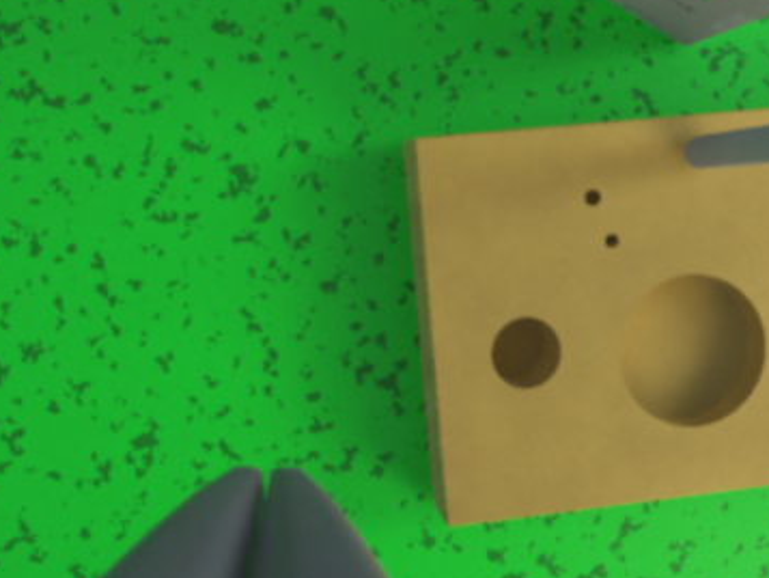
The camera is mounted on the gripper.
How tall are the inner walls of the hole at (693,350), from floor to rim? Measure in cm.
0.9 cm
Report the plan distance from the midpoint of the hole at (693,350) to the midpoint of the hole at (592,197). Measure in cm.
5.6 cm
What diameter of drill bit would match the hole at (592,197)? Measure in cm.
0.5 cm
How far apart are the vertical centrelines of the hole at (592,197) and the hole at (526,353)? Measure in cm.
5.0 cm
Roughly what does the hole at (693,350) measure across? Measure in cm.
4.7 cm
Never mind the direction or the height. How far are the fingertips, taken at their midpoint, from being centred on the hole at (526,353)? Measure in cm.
7.6 cm
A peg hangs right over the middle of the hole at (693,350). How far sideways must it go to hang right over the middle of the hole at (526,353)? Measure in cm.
5.2 cm
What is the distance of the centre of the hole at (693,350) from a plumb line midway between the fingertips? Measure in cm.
12.7 cm
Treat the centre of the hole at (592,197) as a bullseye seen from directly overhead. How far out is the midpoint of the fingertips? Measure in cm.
10.4 cm
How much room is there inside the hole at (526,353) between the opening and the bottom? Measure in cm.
1.5 cm
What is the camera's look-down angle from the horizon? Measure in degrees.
80°
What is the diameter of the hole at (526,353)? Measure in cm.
2.1 cm
